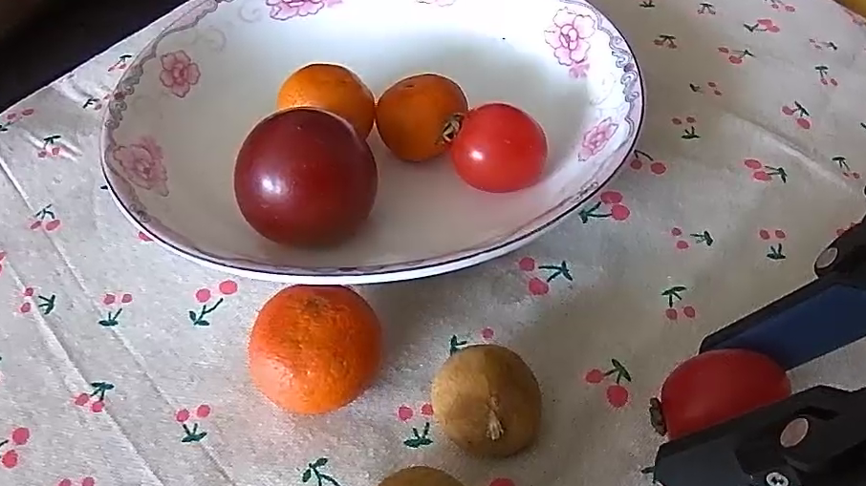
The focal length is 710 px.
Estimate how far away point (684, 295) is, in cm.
20.4
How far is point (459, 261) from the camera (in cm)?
17.1
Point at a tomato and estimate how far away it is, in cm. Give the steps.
Location: (499, 148)
Endpoints: (449, 148), (548, 148)
Apparent size = 548 - 449 = 99 px
Actual size ≈ 3.0 cm
Depth = focal length · actual size / apparent size = 710 · 3.0 / 99 = 21.5 cm
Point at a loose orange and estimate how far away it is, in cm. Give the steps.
Location: (315, 348)
Endpoints: (247, 350), (382, 350)
Apparent size = 382 - 247 = 135 px
Actual size ≈ 3.4 cm
Depth = focal length · actual size / apparent size = 710 · 3.4 / 135 = 17.9 cm
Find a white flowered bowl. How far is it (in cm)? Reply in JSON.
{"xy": [186, 60], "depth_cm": 24.7}
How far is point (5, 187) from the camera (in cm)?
23.8
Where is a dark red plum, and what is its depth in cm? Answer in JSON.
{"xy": [306, 177], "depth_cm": 18.6}
